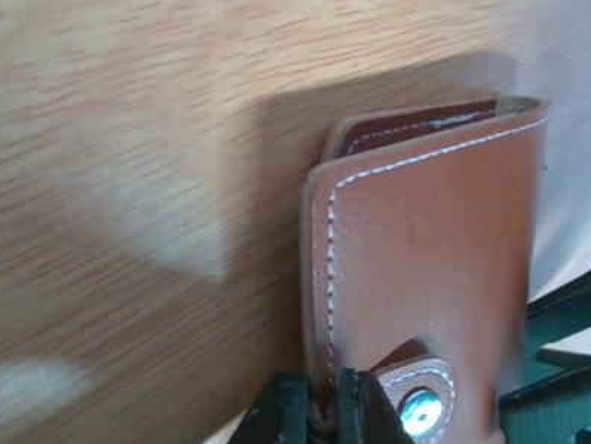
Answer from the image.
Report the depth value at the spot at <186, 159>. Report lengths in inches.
Depth: 3.1 inches.
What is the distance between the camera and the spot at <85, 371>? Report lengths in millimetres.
77 millimetres or so.
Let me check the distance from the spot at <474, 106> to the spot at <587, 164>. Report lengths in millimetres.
Around 91 millimetres, point to point.
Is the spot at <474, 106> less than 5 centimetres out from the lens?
Nope.
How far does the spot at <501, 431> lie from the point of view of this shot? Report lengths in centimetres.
Depth: 13.9 centimetres.
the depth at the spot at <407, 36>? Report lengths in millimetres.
It's 105 millimetres away.
